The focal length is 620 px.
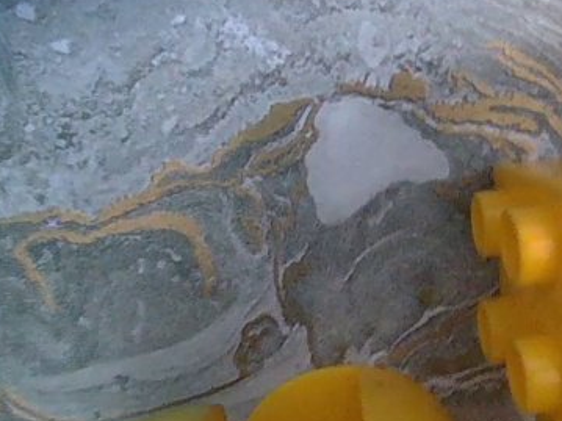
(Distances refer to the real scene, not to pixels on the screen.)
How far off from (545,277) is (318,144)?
0.04 metres

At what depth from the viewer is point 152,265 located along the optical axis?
3.88 inches

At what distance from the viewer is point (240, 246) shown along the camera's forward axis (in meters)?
0.10

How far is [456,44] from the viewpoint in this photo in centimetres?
9.0

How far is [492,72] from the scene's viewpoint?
90mm

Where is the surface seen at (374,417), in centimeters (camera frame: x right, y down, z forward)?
(1.3, 2.8, 8.3)

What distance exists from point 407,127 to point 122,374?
5.9cm

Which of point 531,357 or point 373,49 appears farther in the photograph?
point 373,49

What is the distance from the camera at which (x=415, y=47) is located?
91 mm

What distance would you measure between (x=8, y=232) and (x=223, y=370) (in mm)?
39

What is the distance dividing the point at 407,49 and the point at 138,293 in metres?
0.06

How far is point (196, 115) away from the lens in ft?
0.31

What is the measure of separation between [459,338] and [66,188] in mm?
65

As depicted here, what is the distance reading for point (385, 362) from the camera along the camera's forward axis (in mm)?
98

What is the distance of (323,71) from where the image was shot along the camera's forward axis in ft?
0.30

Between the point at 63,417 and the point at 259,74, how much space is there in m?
0.06

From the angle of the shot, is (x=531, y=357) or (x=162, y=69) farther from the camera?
(x=162, y=69)

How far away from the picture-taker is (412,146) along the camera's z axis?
0.304 feet

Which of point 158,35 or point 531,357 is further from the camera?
point 158,35

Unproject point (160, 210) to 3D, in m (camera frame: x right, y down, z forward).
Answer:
(-0.018, 0.000, 0.097)

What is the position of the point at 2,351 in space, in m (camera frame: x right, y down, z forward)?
(-0.043, 0.022, 0.102)
